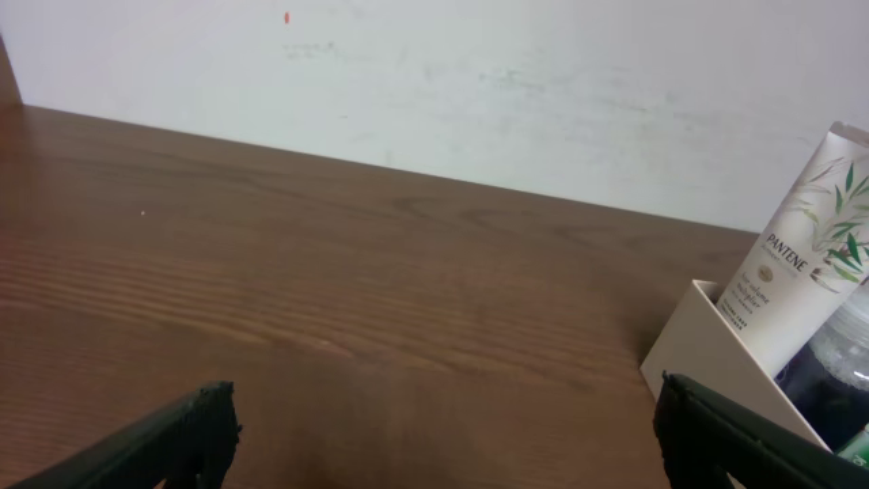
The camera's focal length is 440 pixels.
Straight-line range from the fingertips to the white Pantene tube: 24.5 centimeters.
